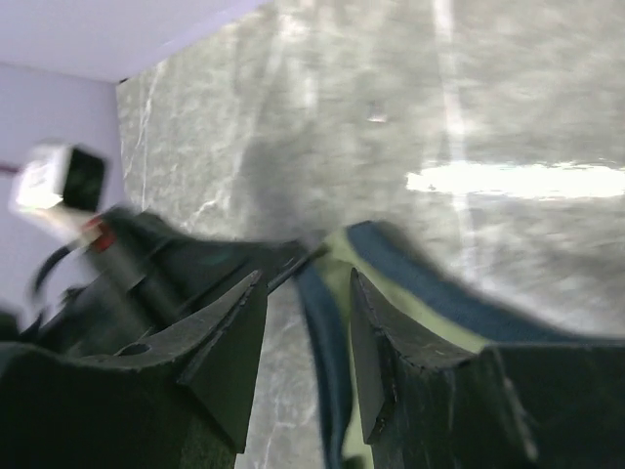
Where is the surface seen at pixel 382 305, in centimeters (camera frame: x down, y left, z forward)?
(2.0, -1.7, 10.5)

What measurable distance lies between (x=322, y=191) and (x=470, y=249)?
0.356ft

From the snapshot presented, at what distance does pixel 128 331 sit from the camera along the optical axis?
214 mm

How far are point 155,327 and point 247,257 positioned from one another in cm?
6.5

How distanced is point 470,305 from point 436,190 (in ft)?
0.195

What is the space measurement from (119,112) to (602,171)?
0.600 metres

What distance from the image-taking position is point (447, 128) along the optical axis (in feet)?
0.616

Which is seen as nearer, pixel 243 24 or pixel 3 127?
pixel 243 24

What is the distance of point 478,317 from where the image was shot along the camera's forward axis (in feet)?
0.596

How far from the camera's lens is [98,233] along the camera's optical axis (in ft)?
0.742

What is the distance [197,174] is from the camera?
1.295 ft

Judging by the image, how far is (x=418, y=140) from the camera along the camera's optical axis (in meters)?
0.201

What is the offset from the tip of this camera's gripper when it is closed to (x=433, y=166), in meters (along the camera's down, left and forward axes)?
(-0.052, -0.063, 0.047)

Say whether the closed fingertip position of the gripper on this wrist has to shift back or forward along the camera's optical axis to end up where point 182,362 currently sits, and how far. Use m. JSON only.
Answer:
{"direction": "back", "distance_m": 0.085}

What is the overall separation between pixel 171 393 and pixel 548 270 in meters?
0.159

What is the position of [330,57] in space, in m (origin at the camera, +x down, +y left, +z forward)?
(-0.110, -0.006, 0.240)

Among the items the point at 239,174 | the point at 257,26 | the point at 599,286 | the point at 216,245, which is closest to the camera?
the point at 599,286

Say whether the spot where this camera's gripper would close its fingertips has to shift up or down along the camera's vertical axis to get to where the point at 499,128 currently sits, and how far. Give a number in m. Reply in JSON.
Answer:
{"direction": "up", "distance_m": 0.065}

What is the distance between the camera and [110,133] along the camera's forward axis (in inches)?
24.09

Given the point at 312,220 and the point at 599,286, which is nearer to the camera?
the point at 599,286

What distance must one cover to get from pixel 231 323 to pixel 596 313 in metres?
0.143

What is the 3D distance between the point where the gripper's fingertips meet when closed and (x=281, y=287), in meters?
0.163

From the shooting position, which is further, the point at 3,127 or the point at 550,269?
the point at 3,127

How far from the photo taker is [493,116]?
171 mm

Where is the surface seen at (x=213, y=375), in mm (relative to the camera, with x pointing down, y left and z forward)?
(29, 22, 79)

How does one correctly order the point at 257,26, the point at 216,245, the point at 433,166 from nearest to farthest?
the point at 433,166
the point at 216,245
the point at 257,26

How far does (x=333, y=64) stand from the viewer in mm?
238
